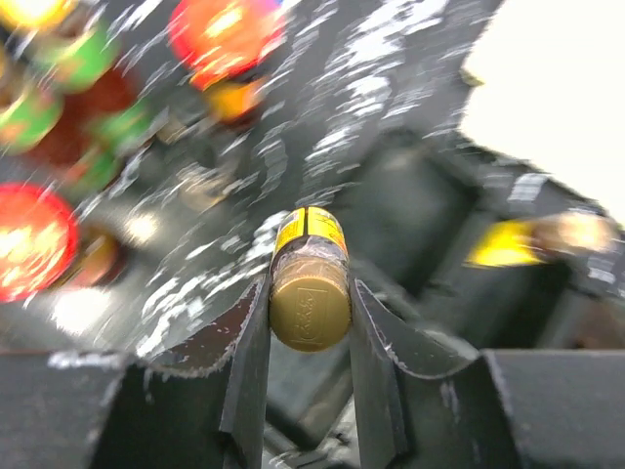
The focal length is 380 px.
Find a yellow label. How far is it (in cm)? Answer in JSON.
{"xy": [504, 246], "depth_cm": 35.0}
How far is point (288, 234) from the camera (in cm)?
16.5
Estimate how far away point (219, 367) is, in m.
0.07
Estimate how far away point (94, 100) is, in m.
0.27
